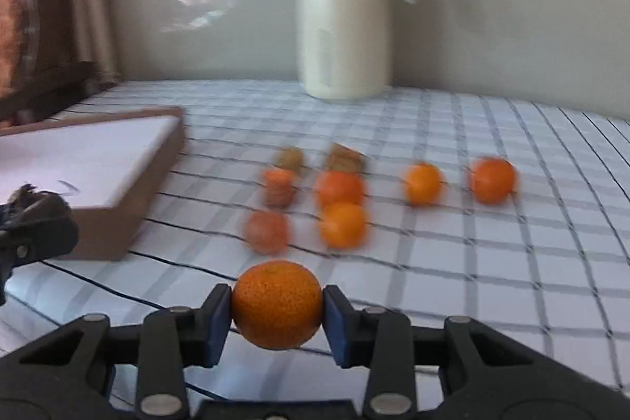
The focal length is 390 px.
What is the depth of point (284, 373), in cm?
18.4
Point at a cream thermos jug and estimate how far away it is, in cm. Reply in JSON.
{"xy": [343, 4], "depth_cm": 48.0}
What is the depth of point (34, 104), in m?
0.662
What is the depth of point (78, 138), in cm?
44.1
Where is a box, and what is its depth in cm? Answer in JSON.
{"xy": [108, 165], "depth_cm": 40.9}
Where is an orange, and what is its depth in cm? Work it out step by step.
Position in the image: (276, 298)
Opposite edges: (277, 260), (277, 350)
Span in the image = 350 - 260 = 90 px
Actual span ≈ 3.1 cm
Distance from the camera = focal length · actual span / span in the image = 390 · 3.1 / 90 = 13.4 cm
